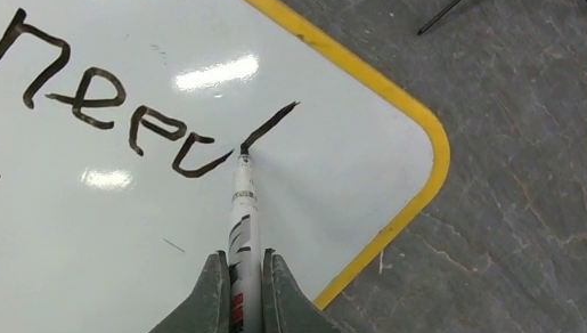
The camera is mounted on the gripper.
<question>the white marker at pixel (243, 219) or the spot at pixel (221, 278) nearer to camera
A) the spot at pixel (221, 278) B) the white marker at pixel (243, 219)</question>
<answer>A) the spot at pixel (221, 278)</answer>
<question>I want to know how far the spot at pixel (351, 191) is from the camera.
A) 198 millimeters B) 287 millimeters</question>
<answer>A) 198 millimeters</answer>
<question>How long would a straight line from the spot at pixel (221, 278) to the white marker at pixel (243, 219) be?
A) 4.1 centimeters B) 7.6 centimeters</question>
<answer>A) 4.1 centimeters</answer>
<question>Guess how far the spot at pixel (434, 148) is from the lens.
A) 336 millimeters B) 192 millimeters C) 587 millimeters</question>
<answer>B) 192 millimeters</answer>
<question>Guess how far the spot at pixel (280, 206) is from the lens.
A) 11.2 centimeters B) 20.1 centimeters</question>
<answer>B) 20.1 centimeters</answer>
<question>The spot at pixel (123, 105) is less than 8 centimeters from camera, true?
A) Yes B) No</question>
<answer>B) No</answer>
